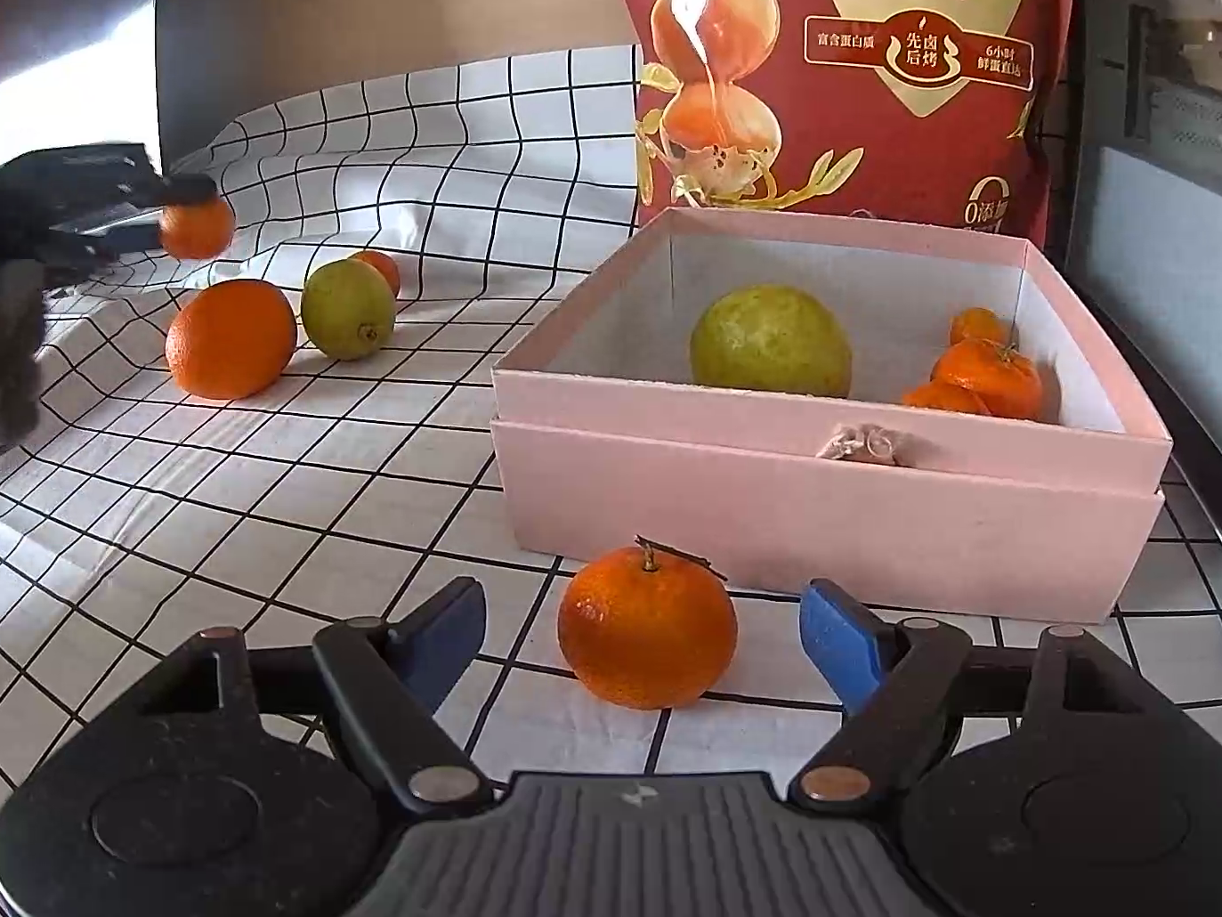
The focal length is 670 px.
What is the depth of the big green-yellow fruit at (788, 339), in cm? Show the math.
True size: about 6.0 cm
Endpoints: (694, 330), (850, 345)
Apparent size = sqrt((850 - 694)^2 + (345 - 330)^2) = 157 px
Depth = focal length * true size / apparent size = 670 * 6.0 / 157 = 25.6 cm
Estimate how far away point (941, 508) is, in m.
0.16
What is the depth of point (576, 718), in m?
0.16
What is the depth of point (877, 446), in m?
0.16
